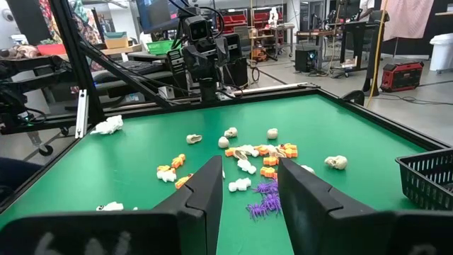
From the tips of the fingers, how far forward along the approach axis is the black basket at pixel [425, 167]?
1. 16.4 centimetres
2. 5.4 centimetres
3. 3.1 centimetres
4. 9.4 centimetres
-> 1
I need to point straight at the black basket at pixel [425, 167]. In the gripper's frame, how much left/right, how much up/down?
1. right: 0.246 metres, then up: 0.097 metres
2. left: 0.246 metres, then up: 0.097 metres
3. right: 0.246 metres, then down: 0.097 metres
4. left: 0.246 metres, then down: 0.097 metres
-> 3
